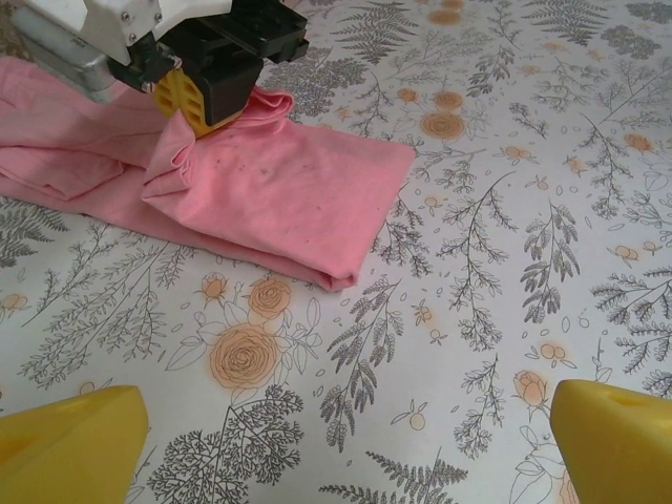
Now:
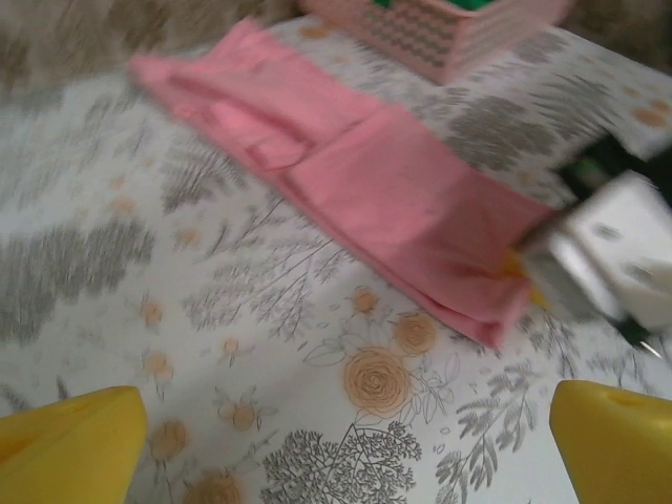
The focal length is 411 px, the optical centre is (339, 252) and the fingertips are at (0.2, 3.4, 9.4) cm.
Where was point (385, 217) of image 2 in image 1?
[219, 193]
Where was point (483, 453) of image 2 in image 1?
[361, 376]
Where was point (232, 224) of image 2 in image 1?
[59, 269]
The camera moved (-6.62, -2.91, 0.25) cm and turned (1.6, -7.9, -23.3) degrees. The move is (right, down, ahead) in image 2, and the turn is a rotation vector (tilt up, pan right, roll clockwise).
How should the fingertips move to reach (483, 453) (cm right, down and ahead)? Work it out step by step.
Match in image 1: (361, 376)
Lens distortion: small
Corrected for the turn = (361, 376) rotated by (-1.6, 7.9, 23.3) degrees = (363, 399)
Shift in x = 363 − 483 = -120 px
Pixels from centre = 363 − 339 = 24 px
Depth = (focal length × move right − pixels from centre × move ahead) / shift = (411 × (-6.62) − 24 × 0.25) / (-120) = (-2720.82 − 6) / (-120) = -2726.82 / (-120) = 22.7 cm
Right of the camera ≈ 8.1 cm
Down from the camera ≈ 11.3 cm
Offset = (right, down, depth) − fingertips = (8.1, 11.3, 22.7) − (0.2, 3.4, 9.4) = (7.9, 7.9, 13.3) cm
Would closing now pinch that exact spot? no
